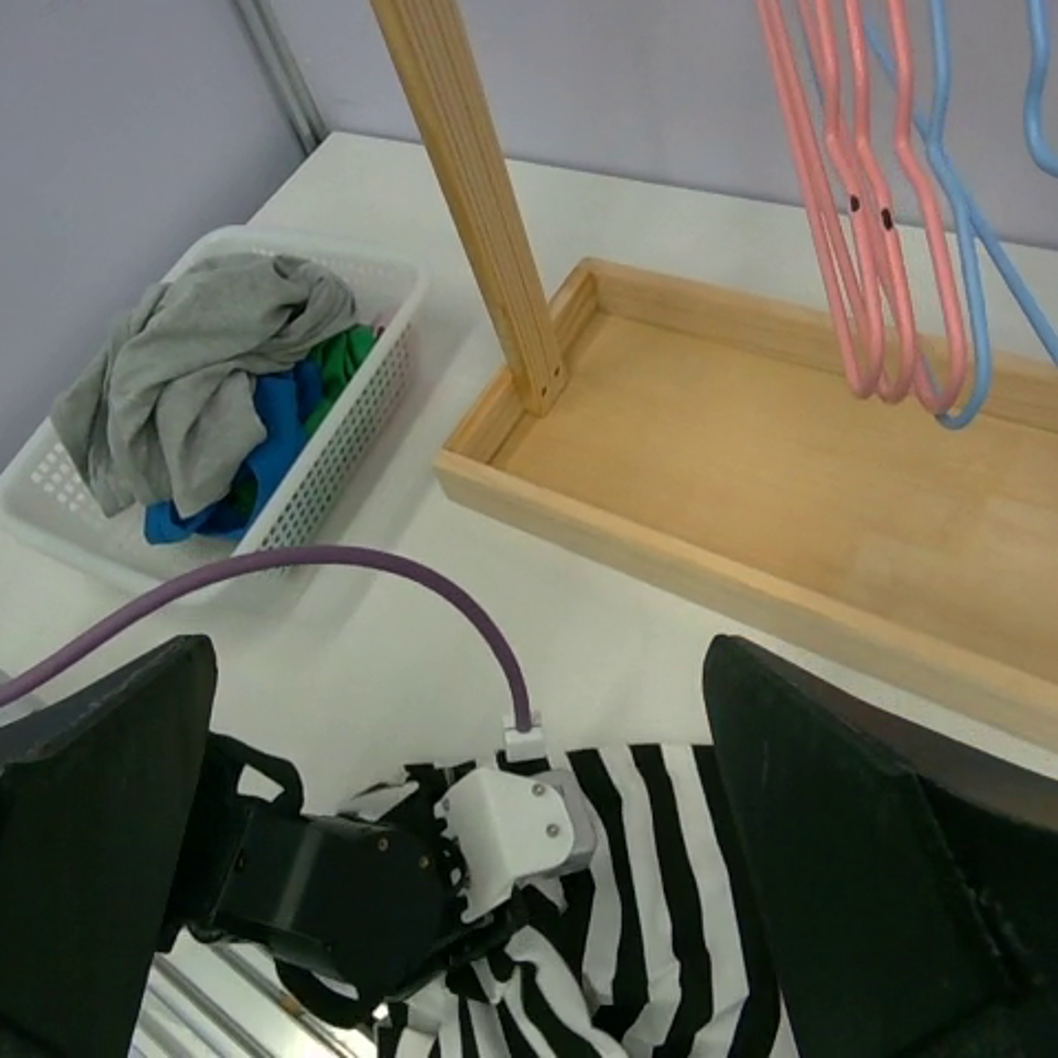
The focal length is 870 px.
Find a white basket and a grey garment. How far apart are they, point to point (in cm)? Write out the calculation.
White basket: pixel (45, 505), depth: about 71.8 cm
Grey garment: pixel (157, 424), depth: about 61.9 cm
Gap in the image plane: about 14.1 cm
Depth gap = 71.8 - 61.9 = 9.9 cm
Straight-line distance = sqrt(gap in the image plane^2 + depth gap^2) = sqrt(14.1^2 + 9.9^2) = 17.2 cm
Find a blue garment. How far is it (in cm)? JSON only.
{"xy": [289, 395], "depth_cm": 66.2}
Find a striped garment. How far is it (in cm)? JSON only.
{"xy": [642, 957], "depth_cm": 47.1}
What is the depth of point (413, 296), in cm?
68.4
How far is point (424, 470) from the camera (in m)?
0.722
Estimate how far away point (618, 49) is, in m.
0.740
